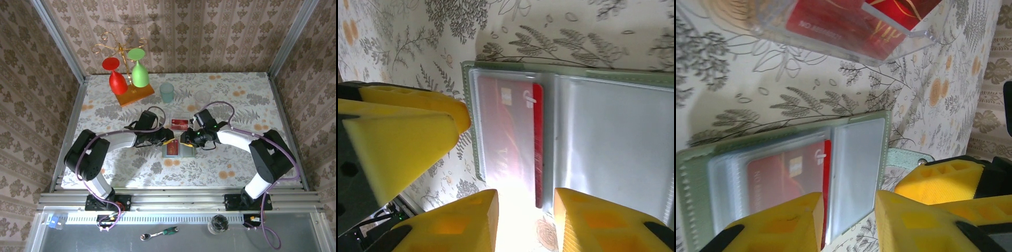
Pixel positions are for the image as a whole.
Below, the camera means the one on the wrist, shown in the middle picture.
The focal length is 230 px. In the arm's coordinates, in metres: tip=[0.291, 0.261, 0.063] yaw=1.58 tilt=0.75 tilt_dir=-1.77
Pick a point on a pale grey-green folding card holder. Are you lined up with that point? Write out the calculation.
Pale grey-green folding card holder: pixel (619, 143)
Where the gripper would land if lowered vertically: (579, 159)
Error right in the picture: about 0.020 m
Error up in the picture: about 0.014 m
Picture right, in the arm's axes = (cos(yaw), sin(yaw)) = (cos(1.58), sin(1.58)) = (-0.009, 1.000)
Picture up, in the arm's axes = (-sin(yaw), cos(yaw)) = (-1.000, -0.009)
Move = error right * picture right + error up * picture up = 0.020 * (-0.009, 1.000) + 0.014 * (-1.000, -0.009) = (-0.014, 0.020) m
New position = tip + move = (0.291, 0.261) + (-0.014, 0.020) = (0.277, 0.281) m
Length of the move = sqrt((-0.014)^2 + 0.020^2) = 0.024 m
Lined up (within 0.02 m)? 0.024 >= 0.02, so no
